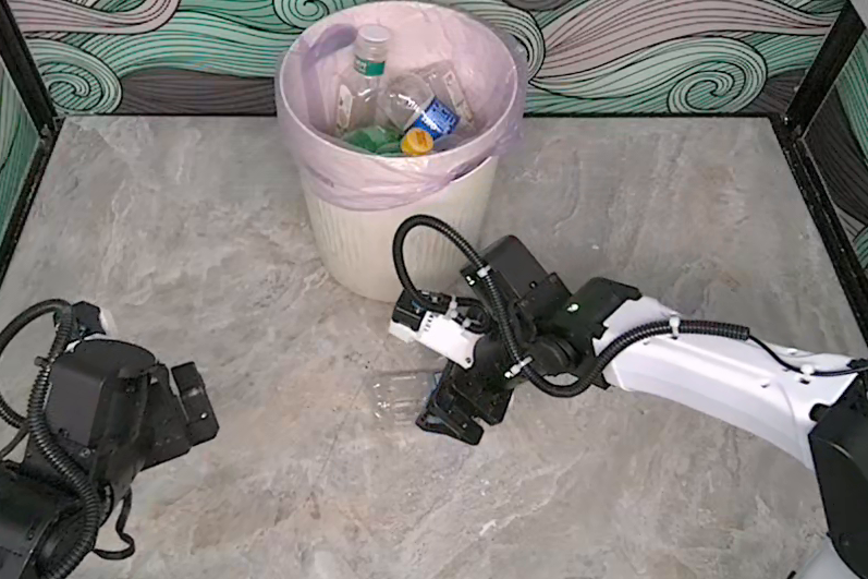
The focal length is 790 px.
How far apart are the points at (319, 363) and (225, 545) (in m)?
0.227
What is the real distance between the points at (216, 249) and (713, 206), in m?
0.702
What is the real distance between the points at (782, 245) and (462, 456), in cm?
54.5
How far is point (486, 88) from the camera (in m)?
0.954
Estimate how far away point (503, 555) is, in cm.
82.6
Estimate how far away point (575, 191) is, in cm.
114.3
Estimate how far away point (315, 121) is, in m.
0.992
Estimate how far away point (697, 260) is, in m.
1.070
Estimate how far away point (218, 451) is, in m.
0.898
